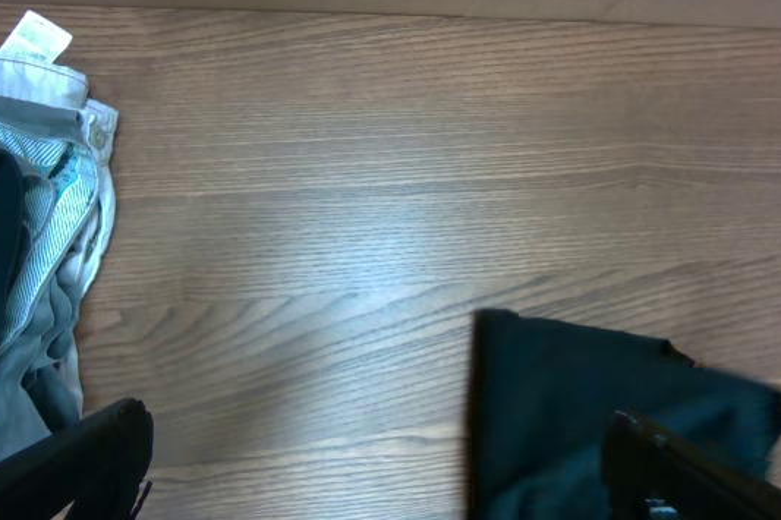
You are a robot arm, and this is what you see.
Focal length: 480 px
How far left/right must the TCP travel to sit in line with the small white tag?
left: 27.5 cm
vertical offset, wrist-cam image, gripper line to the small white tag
up: 6.1 cm
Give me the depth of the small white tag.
37.7 cm
